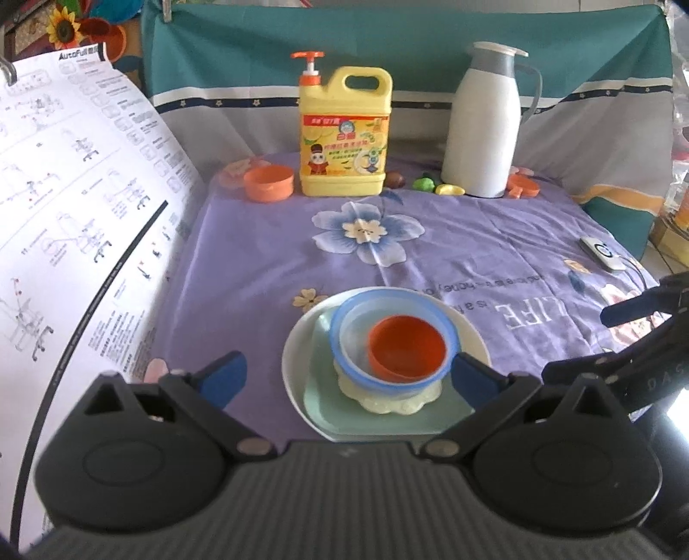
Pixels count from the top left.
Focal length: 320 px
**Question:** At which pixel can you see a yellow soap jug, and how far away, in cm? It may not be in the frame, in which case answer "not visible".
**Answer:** (344, 142), 49.2 centimetres

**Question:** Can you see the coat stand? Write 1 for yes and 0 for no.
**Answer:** 0

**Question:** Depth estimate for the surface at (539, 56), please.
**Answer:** 48.9 centimetres

